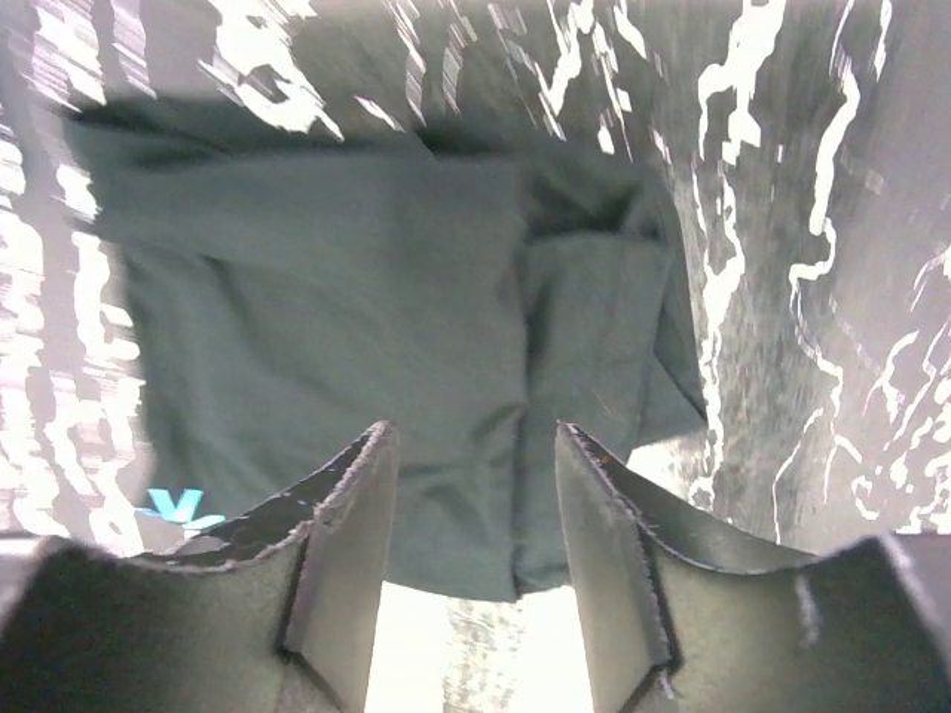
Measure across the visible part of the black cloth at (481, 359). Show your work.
Real span ≈ 29.4 cm
Endpoints: (137, 333), (697, 376)
Span in pixels = √((697 - 137)² + (376 - 333)²) = 562 px
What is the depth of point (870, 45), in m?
0.228
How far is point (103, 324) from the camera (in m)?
0.324
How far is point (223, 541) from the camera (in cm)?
7.8
